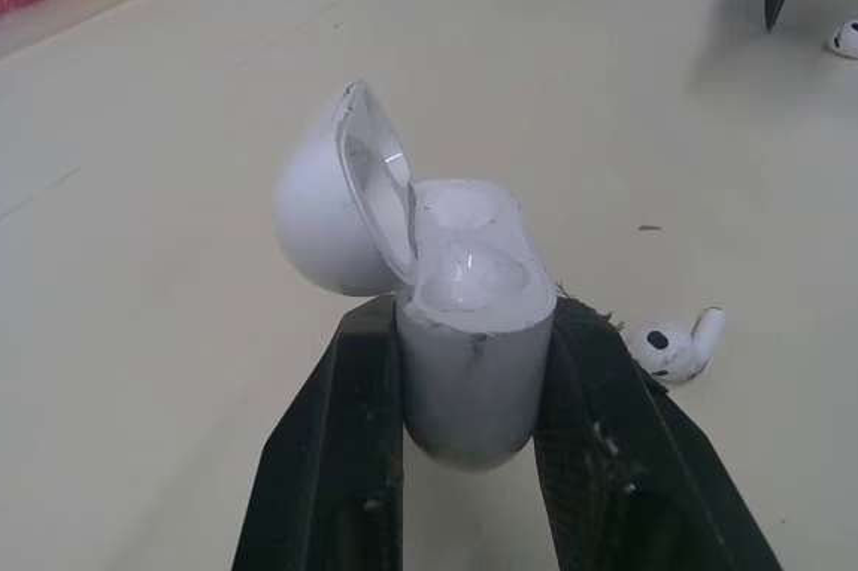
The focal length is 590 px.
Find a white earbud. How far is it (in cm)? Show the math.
Pixel: (672, 354)
Opposite edges: (675, 322), (688, 379)
Size in the image = sqrt((688 - 675)^2 + (379 - 322)^2) = 58 px
Physical size ≈ 1.8 cm
Depth = focal length * physical size / size in the image = 590 * 1.8 / 58 = 18.3 cm
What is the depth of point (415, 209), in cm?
9.1
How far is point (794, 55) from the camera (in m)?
0.29
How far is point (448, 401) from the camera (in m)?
0.07
